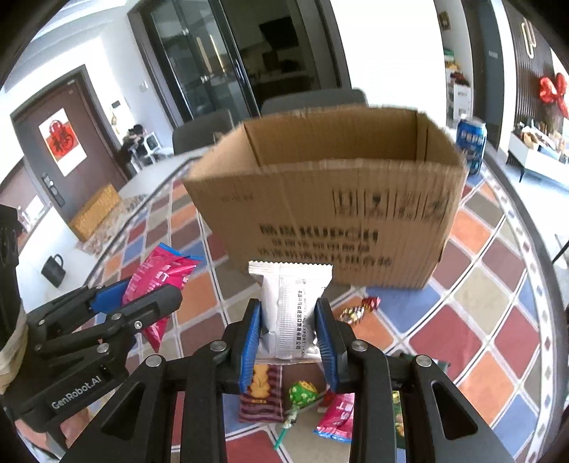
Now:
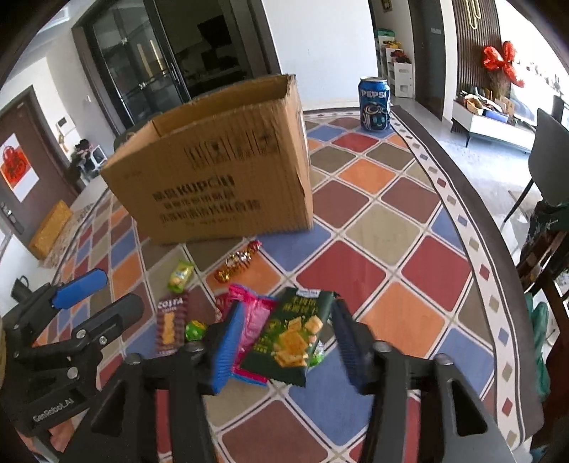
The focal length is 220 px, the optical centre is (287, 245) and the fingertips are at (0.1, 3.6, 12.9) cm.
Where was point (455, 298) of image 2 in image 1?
[525, 367]
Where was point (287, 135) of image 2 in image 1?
[455, 207]
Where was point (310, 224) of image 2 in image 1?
[425, 284]
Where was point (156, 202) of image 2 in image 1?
[261, 234]
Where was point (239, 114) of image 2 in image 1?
[422, 174]
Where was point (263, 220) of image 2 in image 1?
[385, 276]
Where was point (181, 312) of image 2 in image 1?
[276, 364]
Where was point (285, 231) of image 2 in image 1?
[399, 287]
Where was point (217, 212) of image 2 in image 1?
[339, 260]
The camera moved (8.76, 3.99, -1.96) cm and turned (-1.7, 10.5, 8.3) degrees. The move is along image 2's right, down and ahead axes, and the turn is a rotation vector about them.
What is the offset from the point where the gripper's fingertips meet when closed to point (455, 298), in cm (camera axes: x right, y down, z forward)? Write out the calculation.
In image 1: (525, 367)
Lens distortion: too large to triangulate
Estimated depth ~ 16.3 cm
Right of the camera ~ 16.4 cm
Down from the camera ~ 5.2 cm
From the fingertips = (right, down, depth) - fingertips = (16.4, 5.2, 16.3) - (0.1, 3.6, 12.9) = (16.3, 1.6, 3.4) cm
Between the fingers? no
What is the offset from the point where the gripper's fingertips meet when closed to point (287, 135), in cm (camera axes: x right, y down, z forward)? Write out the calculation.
In image 1: (455, 207)
Lens distortion: too large to triangulate
Estimated depth ~ 15.5 cm
Right of the camera ~ 0.0 cm
Down from the camera ~ -8.5 cm
From the fingertips = (right, down, depth) - fingertips = (0.0, -8.5, 15.5) - (0.1, 3.6, 12.9) = (-0.1, -12.1, 2.6) cm
Between the fingers? no
